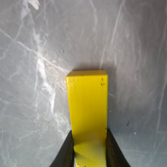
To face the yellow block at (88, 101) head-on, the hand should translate 0.00m left and 0.04m up.
